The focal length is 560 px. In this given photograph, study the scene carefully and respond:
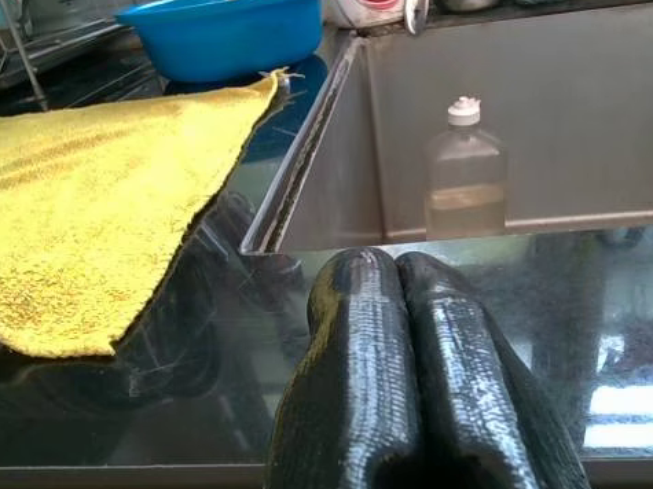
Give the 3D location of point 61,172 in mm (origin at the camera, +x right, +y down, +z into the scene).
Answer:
(-136, -37, 296)

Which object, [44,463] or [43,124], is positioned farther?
[43,124]

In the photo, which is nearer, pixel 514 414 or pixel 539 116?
pixel 514 414

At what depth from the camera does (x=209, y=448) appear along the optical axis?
0.398ft

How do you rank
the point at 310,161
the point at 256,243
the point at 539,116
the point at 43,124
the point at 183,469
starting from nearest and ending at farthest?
the point at 183,469, the point at 256,243, the point at 310,161, the point at 43,124, the point at 539,116

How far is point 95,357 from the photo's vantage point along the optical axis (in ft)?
0.513

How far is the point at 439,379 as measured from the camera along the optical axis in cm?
6.3

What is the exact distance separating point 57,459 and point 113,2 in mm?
630

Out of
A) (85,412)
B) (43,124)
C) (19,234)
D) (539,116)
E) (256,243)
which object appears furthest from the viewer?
(539,116)

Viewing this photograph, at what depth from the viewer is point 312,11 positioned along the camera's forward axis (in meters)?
0.444

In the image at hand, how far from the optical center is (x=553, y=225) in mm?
609

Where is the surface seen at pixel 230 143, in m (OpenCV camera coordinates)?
(-0.050, -0.053, 0.297)

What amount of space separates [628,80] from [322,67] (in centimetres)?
31.8

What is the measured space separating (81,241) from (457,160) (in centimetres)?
41.9

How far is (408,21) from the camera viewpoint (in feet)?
1.816

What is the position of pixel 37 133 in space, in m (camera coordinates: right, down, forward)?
(-0.190, -0.073, 0.378)

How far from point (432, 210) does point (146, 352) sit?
1.557 feet

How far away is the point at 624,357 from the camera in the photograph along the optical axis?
0.397ft

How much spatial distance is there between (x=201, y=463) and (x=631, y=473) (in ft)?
0.276

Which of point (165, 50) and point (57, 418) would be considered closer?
point (57, 418)

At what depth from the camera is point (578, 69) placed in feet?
1.773

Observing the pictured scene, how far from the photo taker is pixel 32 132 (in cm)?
38.5

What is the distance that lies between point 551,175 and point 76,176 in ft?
1.560
